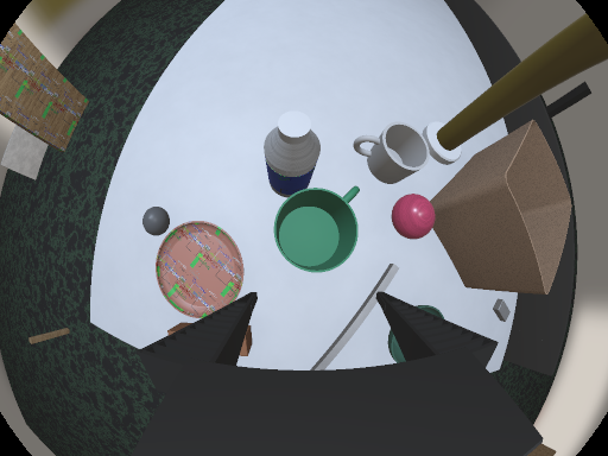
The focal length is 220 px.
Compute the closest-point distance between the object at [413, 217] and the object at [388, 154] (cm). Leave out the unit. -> 3
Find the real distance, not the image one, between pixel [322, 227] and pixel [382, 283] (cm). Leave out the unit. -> 12
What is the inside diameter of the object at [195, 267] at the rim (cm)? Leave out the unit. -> 13
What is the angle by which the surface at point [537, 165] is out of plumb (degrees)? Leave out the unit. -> 0
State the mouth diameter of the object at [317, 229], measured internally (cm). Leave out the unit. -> 9
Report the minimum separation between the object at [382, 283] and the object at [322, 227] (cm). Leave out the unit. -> 8
